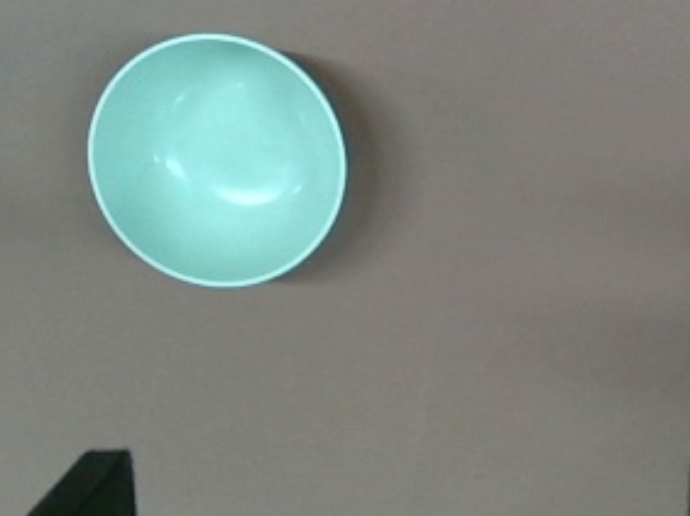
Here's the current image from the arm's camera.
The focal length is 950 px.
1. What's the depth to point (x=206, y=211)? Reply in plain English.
Seen from the camera, point (x=206, y=211) lies at a depth of 55.2 cm.
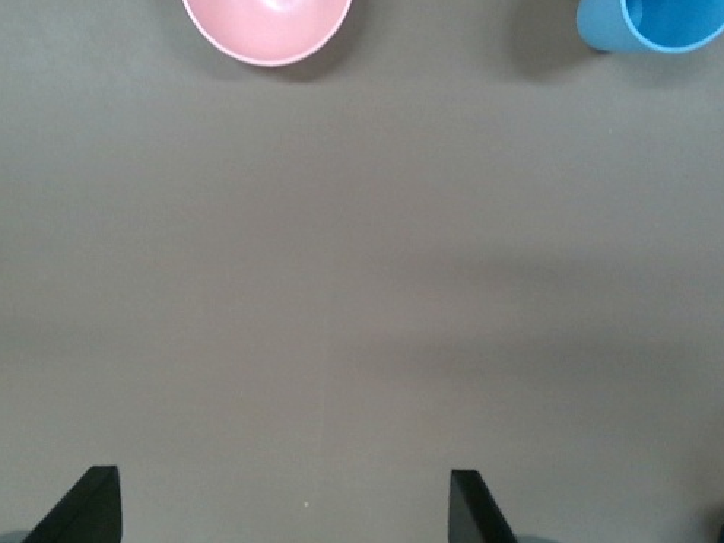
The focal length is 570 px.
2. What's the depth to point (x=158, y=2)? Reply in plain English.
Seen from the camera, point (x=158, y=2) lies at a depth of 46.8 cm.
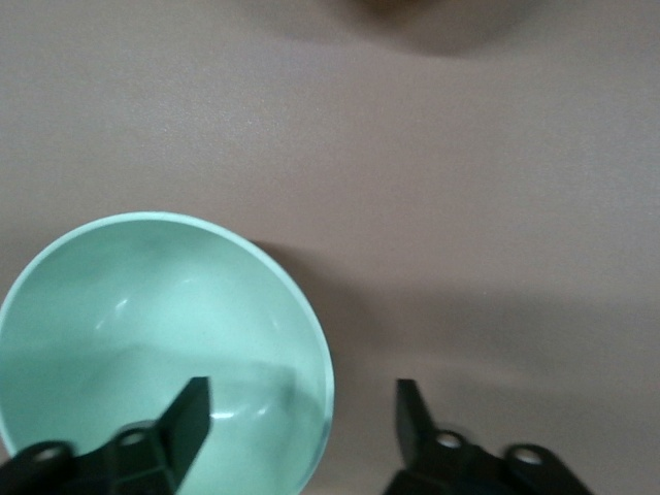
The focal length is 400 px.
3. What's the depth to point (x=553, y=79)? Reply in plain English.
Seen from the camera, point (x=553, y=79) lies at a depth of 18.3 cm.
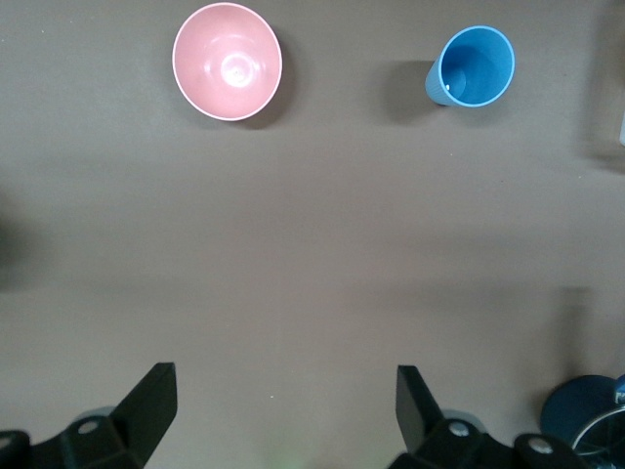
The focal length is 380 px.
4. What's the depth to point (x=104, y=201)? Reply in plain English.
Seen from the camera, point (x=104, y=201) lies at a depth of 55.5 cm.
